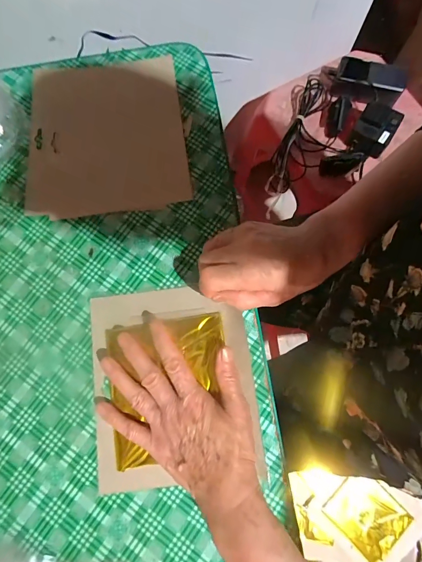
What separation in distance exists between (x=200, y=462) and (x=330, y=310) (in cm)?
21.1

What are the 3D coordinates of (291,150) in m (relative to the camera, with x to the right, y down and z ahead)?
(0.160, -0.261, 0.637)

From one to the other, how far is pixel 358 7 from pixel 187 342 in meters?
0.804

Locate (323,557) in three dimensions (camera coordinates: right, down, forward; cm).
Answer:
(21.7, 53.5, 61.4)

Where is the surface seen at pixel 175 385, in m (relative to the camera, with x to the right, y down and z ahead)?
(-0.034, 0.099, 0.301)

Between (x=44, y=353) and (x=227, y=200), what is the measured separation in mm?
260

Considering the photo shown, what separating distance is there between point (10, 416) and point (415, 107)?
84.5cm

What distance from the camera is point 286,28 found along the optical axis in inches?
27.34

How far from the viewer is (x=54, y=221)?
36.3 centimetres

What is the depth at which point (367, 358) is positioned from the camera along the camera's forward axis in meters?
0.310

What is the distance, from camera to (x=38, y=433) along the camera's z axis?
32.3 cm

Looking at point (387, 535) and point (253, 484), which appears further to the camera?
point (387, 535)

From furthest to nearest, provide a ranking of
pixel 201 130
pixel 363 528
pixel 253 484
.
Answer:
pixel 363 528 → pixel 201 130 → pixel 253 484

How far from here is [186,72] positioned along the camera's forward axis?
1.296 feet

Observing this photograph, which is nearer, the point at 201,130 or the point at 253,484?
the point at 253,484

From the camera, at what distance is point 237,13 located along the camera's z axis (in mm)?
637

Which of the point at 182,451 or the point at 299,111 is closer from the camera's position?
the point at 182,451

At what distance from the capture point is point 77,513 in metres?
0.308

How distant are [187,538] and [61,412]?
17.3 centimetres

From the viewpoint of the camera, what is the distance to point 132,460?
1.040ft

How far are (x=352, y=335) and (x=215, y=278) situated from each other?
0.540 feet

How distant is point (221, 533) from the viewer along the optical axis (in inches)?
9.96

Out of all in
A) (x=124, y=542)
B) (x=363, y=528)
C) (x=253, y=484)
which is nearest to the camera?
(x=253, y=484)
